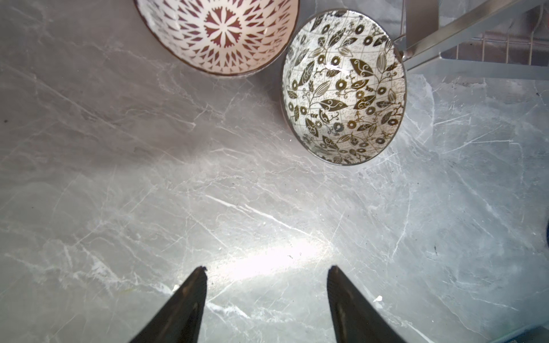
(1) How far must you still advance to be level with the leaf-patterned bowl at x=344, y=86 (m)? Just the number.
Solution: 0.159
(2) How should the TCP move vertically in its camera image, up or down, to point straight at the lattice bowl at x=219, y=32?
Solution: up
(3) how far ahead of the gripper tips is the lattice bowl at x=219, y=32 along its axis
Give it in m. Just the number.
Solution: 0.145
(4) The leaf-patterned bowl at x=344, y=86 is the target. How far do I shift sideways and vertically to align (m)?
Solution: right by 0.082 and up by 0.069
(5) What's the horizontal offset of the lattice bowl at x=219, y=32 from the tool tip in this view (m)?
Solution: left by 0.044
